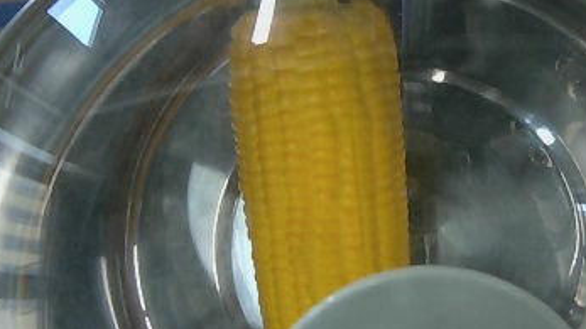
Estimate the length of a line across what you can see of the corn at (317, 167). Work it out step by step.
Physical size: about 4.9 cm
Edge pixels: (238, 176), (404, 158)
Size in the image = sqrt((404 - 238)^2 + (176 - 158)^2) = 167 px
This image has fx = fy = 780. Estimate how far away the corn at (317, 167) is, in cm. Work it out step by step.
Distance from the camera = focal length * physical size / size in the image = 780 * 4.9 / 167 = 22.9 cm
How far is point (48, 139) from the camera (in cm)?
18.7
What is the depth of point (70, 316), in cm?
21.5
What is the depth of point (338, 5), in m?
0.215
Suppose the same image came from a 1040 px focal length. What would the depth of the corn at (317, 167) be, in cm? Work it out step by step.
Distance from the camera = focal length * physical size / size in the image = 1040 * 4.9 / 167 = 30.5 cm
